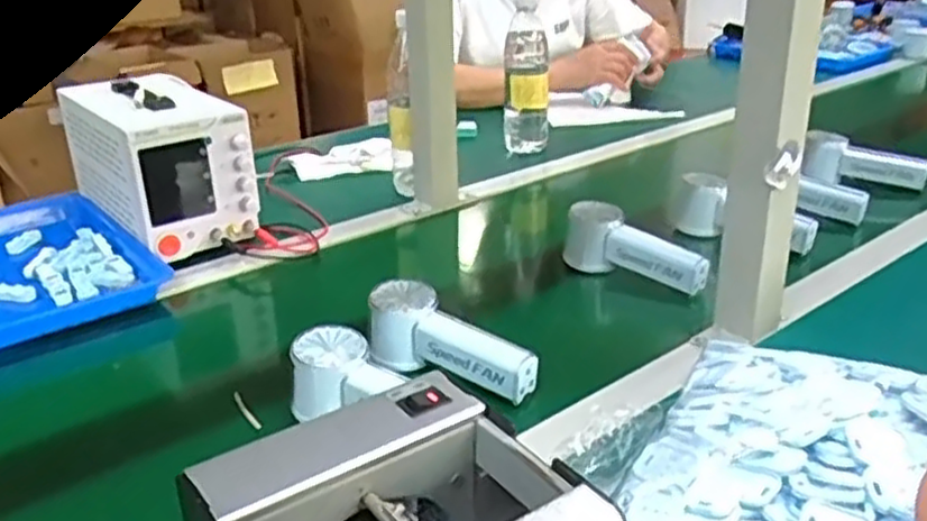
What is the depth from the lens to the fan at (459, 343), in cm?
64.9
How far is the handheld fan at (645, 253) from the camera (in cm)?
81.7
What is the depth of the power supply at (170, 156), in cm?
95.6
